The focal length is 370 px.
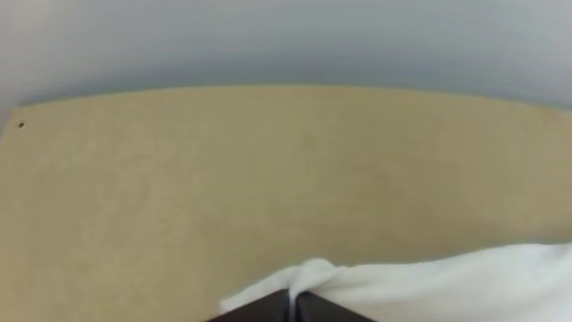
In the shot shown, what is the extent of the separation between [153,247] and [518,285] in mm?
261

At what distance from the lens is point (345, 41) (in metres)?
0.335

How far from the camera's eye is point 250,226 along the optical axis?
0.837 feet

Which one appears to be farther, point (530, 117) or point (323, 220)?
point (530, 117)

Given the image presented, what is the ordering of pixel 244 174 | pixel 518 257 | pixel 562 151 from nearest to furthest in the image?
pixel 518 257, pixel 244 174, pixel 562 151

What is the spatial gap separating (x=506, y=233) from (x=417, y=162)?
0.322 feet

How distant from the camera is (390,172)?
28.8 cm

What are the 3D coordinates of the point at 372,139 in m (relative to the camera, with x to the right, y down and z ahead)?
(0.074, -0.019, 0.308)

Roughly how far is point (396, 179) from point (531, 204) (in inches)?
5.34

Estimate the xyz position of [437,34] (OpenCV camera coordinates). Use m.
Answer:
(0.149, -0.130, 0.331)

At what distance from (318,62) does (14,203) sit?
1.026 ft

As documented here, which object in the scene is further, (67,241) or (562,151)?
(562,151)

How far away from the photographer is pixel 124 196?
0.265m

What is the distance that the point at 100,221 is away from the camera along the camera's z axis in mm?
251

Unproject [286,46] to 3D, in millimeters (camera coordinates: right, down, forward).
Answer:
(0, -108, 333)

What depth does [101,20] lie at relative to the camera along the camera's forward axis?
0.929ft

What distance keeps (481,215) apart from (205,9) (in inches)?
11.32

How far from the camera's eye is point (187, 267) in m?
0.235

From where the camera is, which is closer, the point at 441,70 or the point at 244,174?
the point at 244,174

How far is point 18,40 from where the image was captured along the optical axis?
274 mm

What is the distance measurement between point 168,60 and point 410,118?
0.233 metres

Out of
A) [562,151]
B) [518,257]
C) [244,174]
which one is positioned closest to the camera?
[518,257]

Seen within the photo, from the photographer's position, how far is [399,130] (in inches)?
12.44
